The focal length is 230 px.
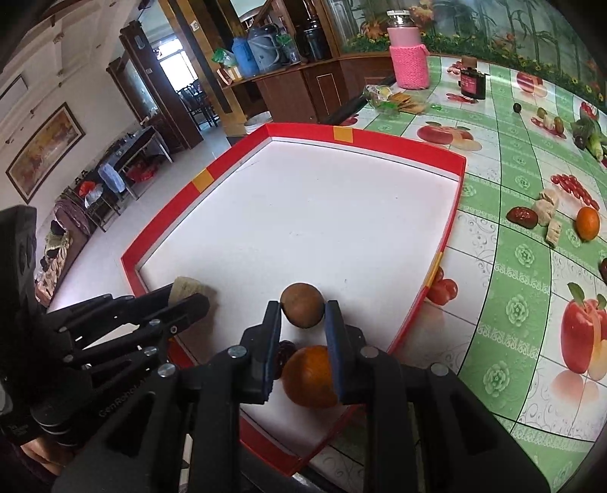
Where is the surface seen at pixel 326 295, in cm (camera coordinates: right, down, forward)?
(1.7, 3.0, 15.2)

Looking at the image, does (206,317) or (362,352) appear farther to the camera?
(206,317)

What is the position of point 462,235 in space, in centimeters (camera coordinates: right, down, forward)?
(12.5, -1.1, 14.9)

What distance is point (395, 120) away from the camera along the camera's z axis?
0.29 meters

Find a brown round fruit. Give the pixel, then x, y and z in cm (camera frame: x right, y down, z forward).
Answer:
(302,310), at (0.1, 3.2, 12.0)

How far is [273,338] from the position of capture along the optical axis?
0.296 ft

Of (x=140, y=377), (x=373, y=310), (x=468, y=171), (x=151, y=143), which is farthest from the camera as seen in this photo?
(x=151, y=143)

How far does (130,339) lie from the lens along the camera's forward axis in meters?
0.09

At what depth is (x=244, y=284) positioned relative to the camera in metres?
0.17

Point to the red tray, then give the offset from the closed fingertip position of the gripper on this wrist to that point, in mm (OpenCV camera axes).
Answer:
[398,142], offset (95, -141, 68)

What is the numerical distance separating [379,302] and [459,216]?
10.5 centimetres

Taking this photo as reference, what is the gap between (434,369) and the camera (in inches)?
2.51

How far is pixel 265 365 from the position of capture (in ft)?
0.24

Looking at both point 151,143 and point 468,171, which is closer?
point 468,171

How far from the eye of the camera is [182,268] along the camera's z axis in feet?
0.68

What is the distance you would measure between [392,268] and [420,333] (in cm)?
4.8

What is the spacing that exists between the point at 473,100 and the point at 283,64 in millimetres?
1381

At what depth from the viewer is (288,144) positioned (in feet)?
0.94

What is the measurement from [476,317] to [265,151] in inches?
11.78
